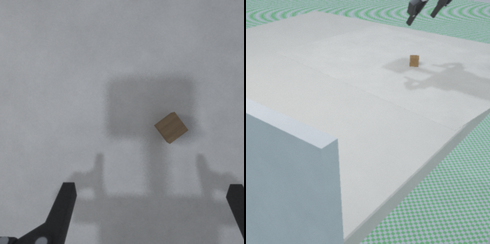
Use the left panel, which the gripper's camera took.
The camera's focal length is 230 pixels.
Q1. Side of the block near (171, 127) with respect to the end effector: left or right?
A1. Confirmed: right.

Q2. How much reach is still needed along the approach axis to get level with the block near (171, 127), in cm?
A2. Approximately 9.6 centimeters.

